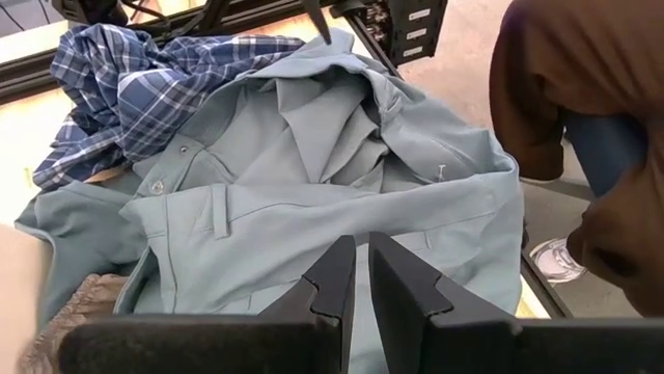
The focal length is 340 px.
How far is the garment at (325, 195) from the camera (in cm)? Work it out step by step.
Real span ≈ 33.4 cm
Opposite edges: (159, 153), (519, 245)
Span in the image = √((519 - 159)² + (245 - 153)²) = 372 px
Depth = focal length · real span / span in the image = 340 · 33.4 / 372 = 30.5 cm
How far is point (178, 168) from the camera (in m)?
0.313
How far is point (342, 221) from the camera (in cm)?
26.7
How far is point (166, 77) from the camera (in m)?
0.310
